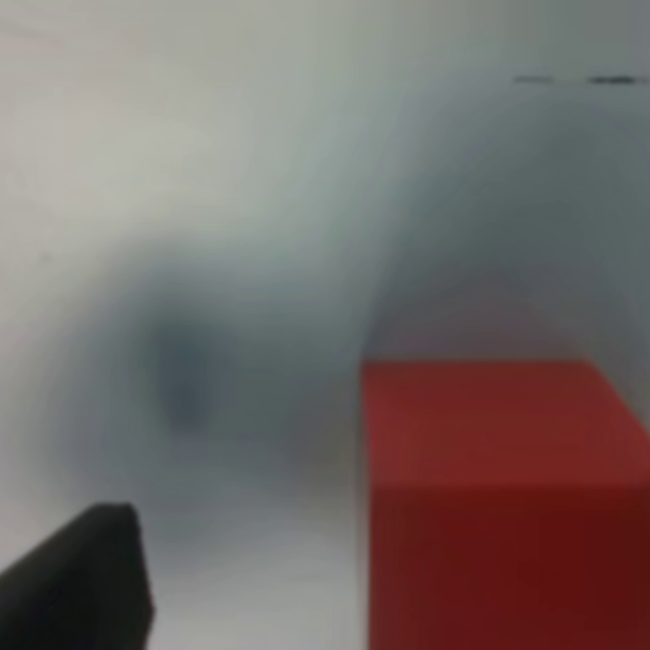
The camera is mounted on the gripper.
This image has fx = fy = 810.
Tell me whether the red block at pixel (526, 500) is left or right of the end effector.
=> Pretty sure it's right.
